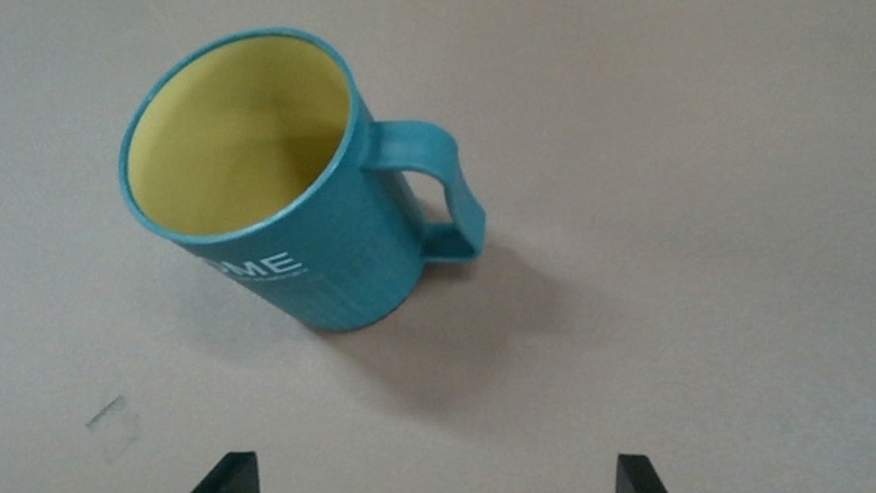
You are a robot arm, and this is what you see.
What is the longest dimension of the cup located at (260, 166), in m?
0.119 m
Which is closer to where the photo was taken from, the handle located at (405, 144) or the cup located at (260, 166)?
the handle
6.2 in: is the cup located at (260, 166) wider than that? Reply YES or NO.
NO
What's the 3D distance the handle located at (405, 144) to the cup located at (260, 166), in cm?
9.8 cm
